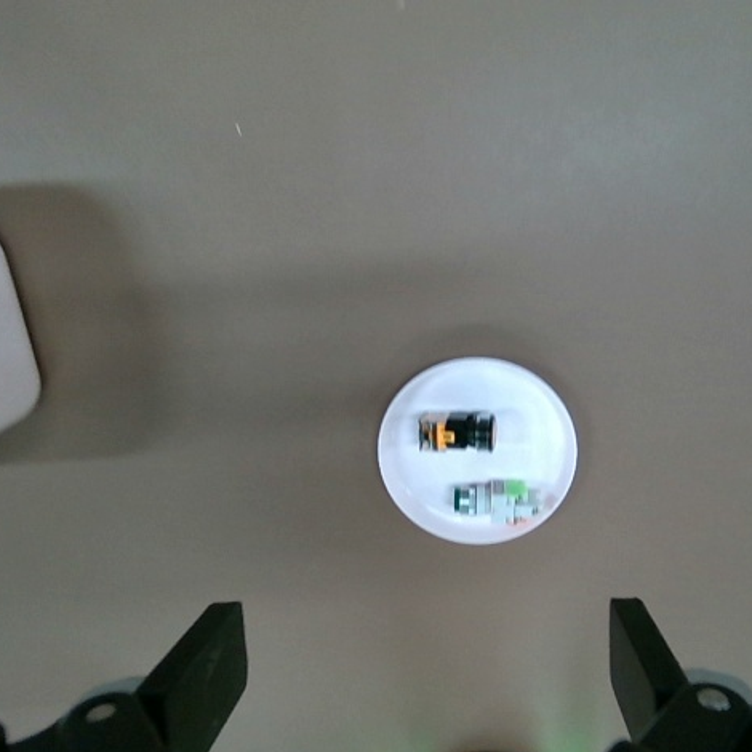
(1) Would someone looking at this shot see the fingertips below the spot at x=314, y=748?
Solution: No
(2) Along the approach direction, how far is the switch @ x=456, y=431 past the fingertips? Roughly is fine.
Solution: Approximately 39 centimeters
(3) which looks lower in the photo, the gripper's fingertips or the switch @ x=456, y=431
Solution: The gripper's fingertips
